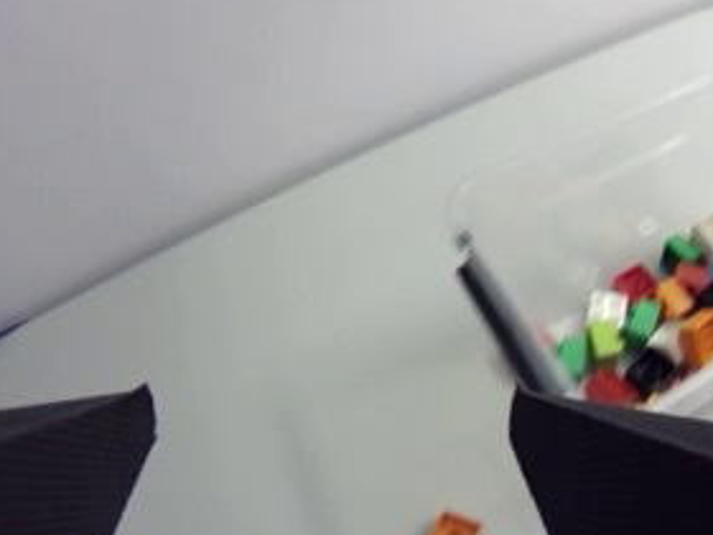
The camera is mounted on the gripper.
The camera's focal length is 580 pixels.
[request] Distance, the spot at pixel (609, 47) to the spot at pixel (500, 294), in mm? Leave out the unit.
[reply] 590
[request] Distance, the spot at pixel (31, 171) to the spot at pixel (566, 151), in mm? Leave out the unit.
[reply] 505
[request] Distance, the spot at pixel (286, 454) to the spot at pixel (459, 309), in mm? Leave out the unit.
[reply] 197
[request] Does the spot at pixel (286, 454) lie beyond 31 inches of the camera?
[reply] No.
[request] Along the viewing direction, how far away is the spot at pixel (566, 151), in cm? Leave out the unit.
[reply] 36.1
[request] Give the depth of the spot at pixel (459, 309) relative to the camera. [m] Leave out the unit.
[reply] 0.510
